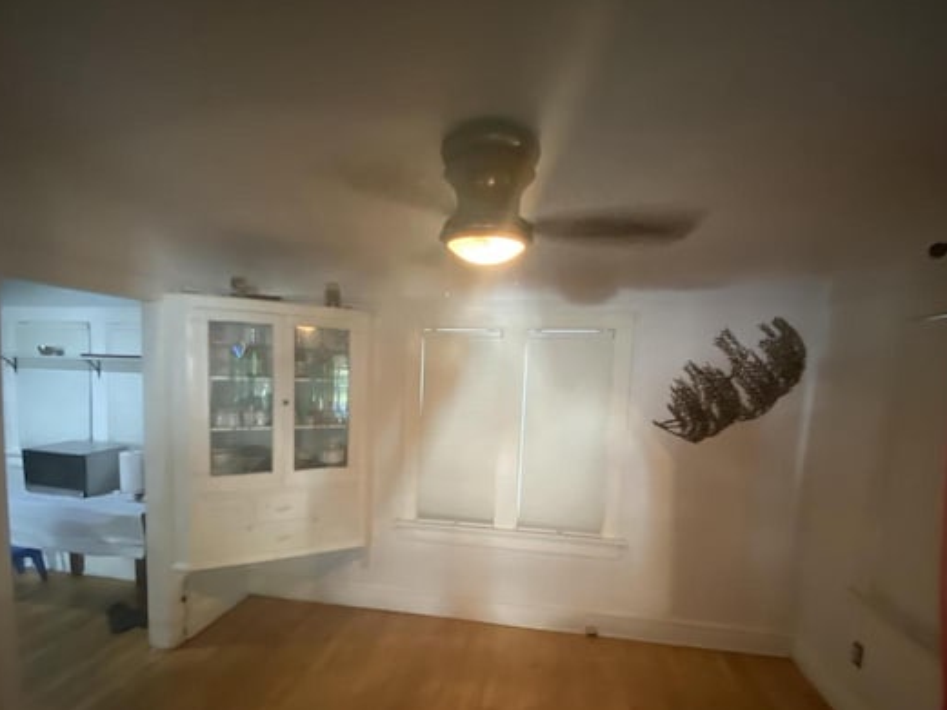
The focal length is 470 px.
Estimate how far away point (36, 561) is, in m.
3.23
